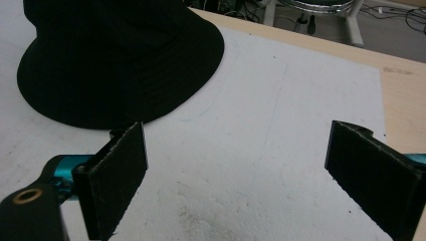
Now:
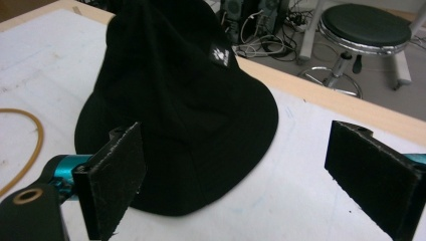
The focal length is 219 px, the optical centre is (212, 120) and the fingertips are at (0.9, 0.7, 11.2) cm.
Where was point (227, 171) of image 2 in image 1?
[174, 87]
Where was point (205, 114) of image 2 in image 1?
[146, 31]
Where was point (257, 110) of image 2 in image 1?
[202, 37]
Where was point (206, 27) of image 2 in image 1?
out of view
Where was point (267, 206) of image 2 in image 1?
[214, 114]
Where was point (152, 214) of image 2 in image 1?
[93, 129]
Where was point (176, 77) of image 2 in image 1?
out of view
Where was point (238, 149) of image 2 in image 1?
[183, 68]
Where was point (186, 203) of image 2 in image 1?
[135, 115]
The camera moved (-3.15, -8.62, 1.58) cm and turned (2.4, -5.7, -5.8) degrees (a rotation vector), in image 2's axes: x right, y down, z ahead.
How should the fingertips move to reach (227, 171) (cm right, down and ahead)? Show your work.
In image 1: (174, 87)
Lens distortion: small
With the camera's turn undone = (174, 87) rotated by (-2.4, 5.7, 5.8) degrees = (199, 94)
Disparity in y = 94 - 171 = -77 px
Pixels from centre = 94 - 120 = -26 px
Depth = (focal length × move down - pixels from centre × move ahead) / disparity = (219 × (-8.62) - (-26) × 1.58) / (-77) = (-1887.78 - (-41.08)) / (-77) = -1846.7 / (-77) = 24.0 cm
Right of the camera = (x - centre x) × depth / focal length = (227 - 212) × 24.0 / 219 = 1.6 cm
Down from the camera = (y - centre y) × depth / focal length = (171 - 120) × 24.0 / 219 = 5.6 cm
Offset = (right, down, depth) - fingertips = (1.6, 5.6, 24.0) - (0.9, 0.7, 11.2) = (0.7, 4.9, 12.8) cm
Is that point where the fingertips would close? no
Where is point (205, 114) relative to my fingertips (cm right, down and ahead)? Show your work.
In image 1: (146, 31)
Lens distortion: small
With the camera's turn undone = (146, 31) rotated by (-2.4, 5.7, 5.8) degrees = (178, 38)
Disparity in y = 38 - 114 = -76 px
Pixels from centre = 38 - 120 = -82 px
Depth = (focal length × move down - pixels from centre × move ahead) / disparity = (219 × (-8.62) - (-82) × 1.58) / (-76) = (-1887.78 - (-129.56)) / (-76) = -1758.22 / (-76) = 23.1 cm
Right of the camera = (x - centre x) × depth / focal length = (205 - 212) × 23.1 / 219 = -0.7 cm
Down from the camera = (y - centre y) × depth / focal length = (114 - 120) × 23.1 / 219 = -0.6 cm
Offset = (right, down, depth) - fingertips = (-0.7, -0.6, 23.1) - (0.9, 0.7, 11.2) = (-1.6, -1.3, 11.9) cm
Is that point where the fingertips would close? no
